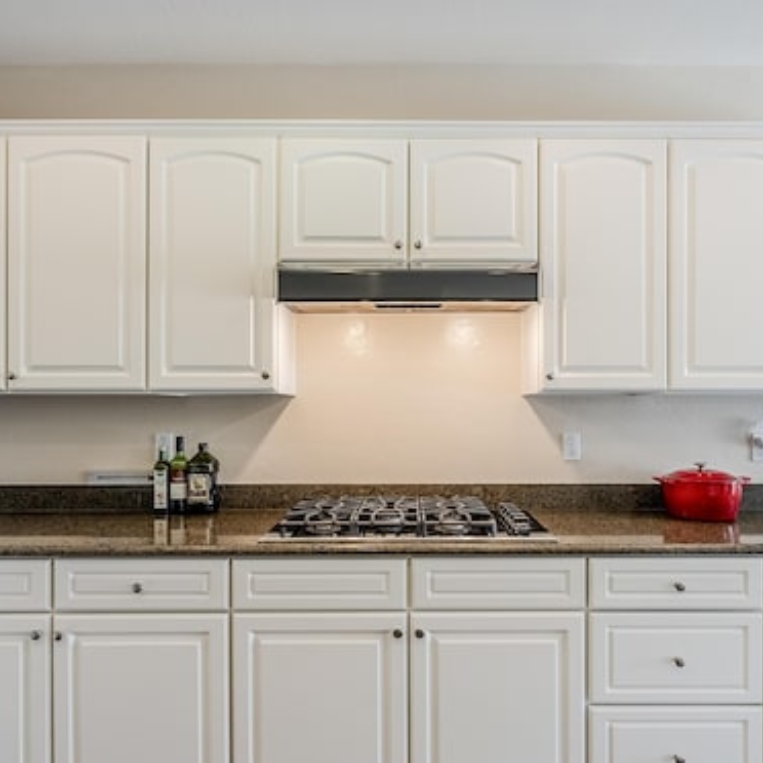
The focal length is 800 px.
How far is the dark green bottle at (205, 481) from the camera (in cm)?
289.8
